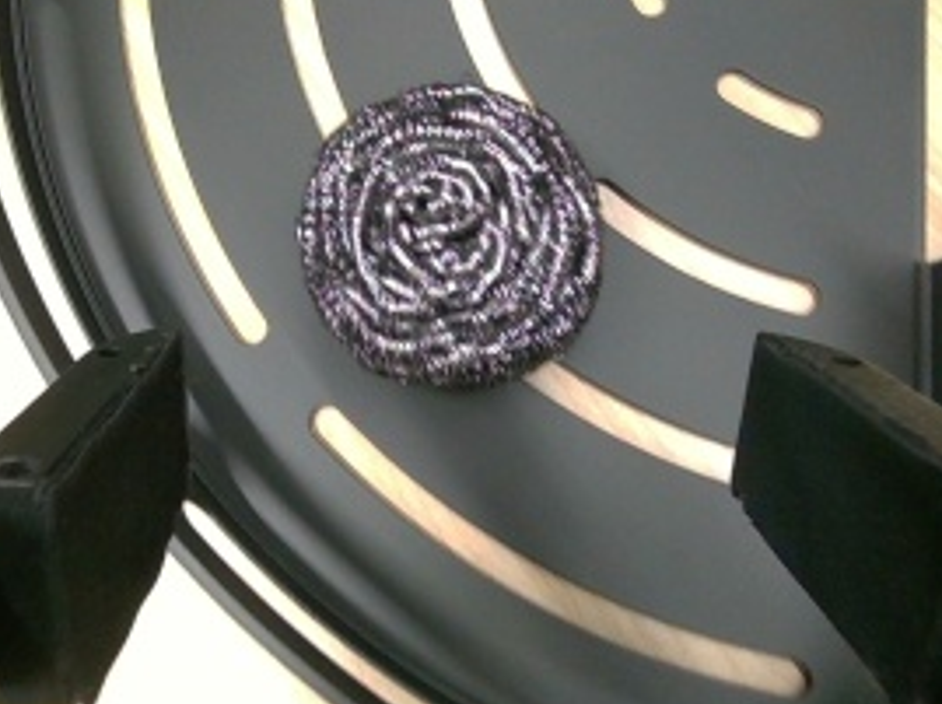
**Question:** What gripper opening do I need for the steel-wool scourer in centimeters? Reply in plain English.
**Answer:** Close to 5.5 cm.

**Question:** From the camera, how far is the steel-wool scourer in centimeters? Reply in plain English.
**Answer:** Maybe 13.6 cm.

